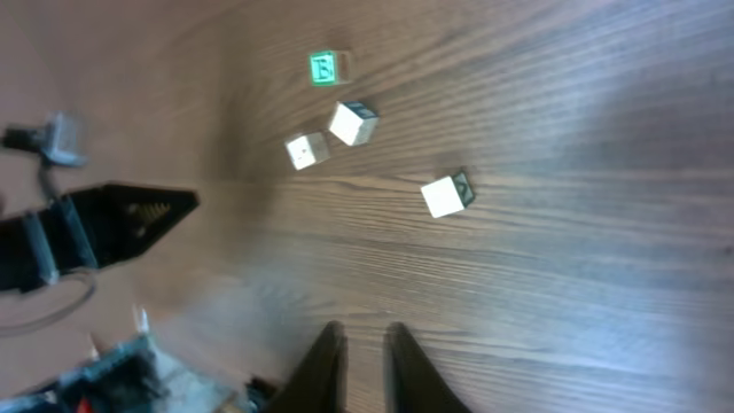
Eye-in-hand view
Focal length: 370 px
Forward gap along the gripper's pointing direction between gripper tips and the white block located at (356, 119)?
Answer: Approximately 27.6 cm.
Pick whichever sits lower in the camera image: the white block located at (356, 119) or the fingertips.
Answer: The fingertips.
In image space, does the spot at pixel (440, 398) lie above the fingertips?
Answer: No.
